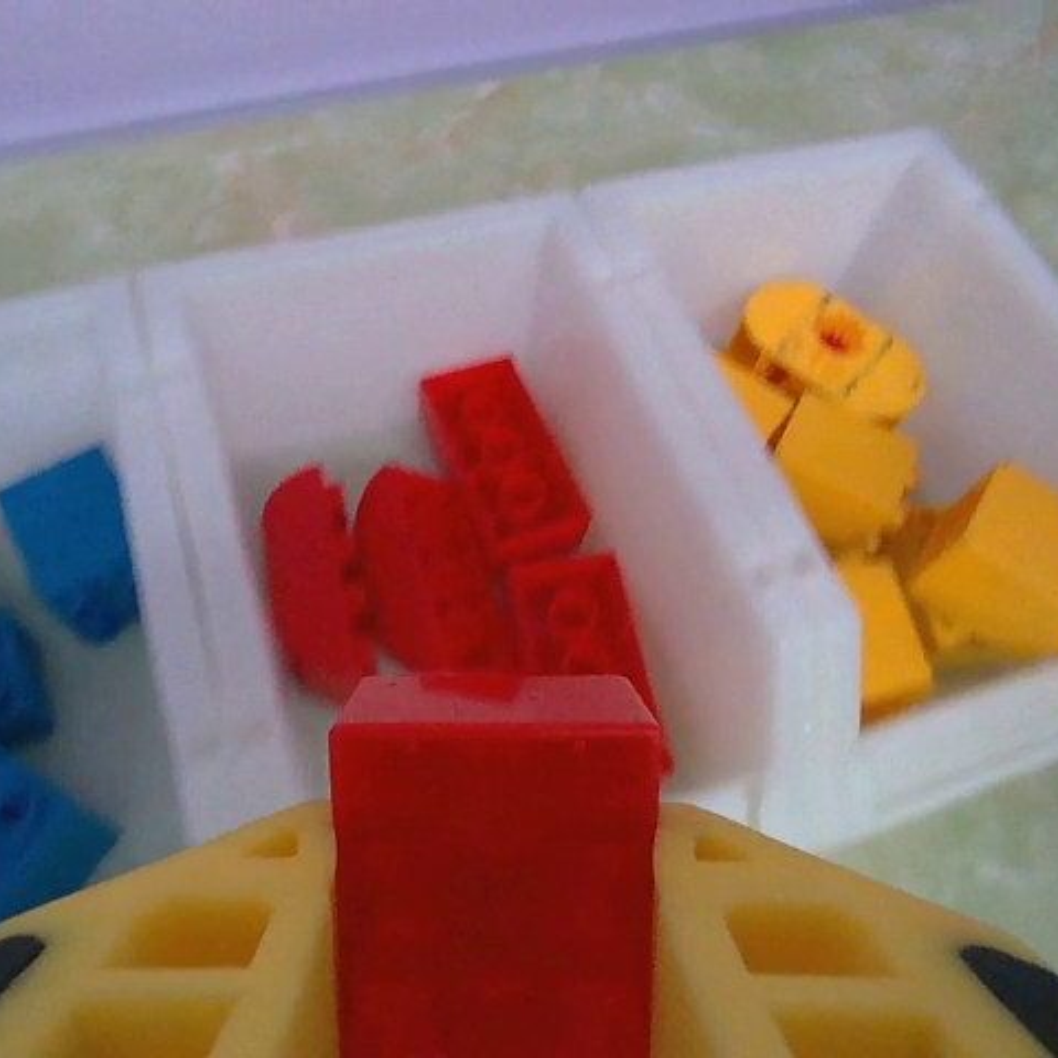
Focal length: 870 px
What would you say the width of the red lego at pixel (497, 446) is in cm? Around 3.2 cm.
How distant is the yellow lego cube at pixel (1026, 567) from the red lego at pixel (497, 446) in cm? Around 14.6 cm.
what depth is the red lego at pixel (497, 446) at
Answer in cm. Around 26.5 cm.
